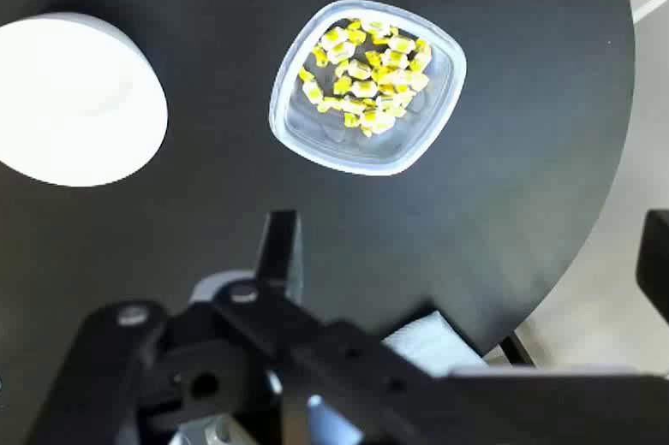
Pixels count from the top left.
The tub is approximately 7 in in width.
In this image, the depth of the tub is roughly 26 in.
